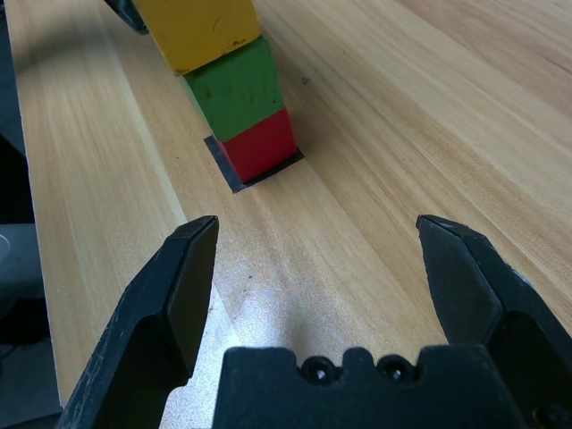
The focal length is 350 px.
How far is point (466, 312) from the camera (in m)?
0.090
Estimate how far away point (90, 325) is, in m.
0.184
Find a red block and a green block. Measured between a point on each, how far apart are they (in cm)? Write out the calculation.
Red block: pixel (260, 147), depth ≈ 19.5 cm
Green block: pixel (238, 86), depth ≈ 15.8 cm
Difference in the image plane ≈ 2.2 cm
Depth difference = 19.5 − 15.8 = 3.7 cm
Distance = √(difference in the image plane² + depth difference²) = √(2.2² + 3.7²) = 4.3 cm
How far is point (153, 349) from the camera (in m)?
0.082
